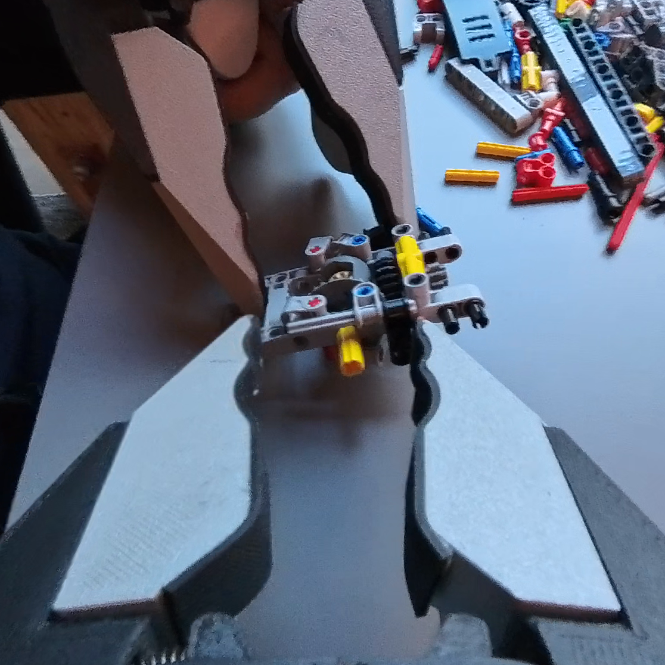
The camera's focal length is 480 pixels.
Given the spot at (351, 498) and the spot at (105, 544), the farther one from the lens is the spot at (351, 498).
In the real scene, the spot at (46, 159) and the spot at (101, 588) are separated by 116 cm, point to point.
The distance separating the spot at (177, 647) and the spot at (186, 224) is roughly 13 cm.
The camera sees the spot at (37, 517) at a depth of 7 cm.
As far as I can tell, the spot at (177, 647) is 6 cm from the camera.
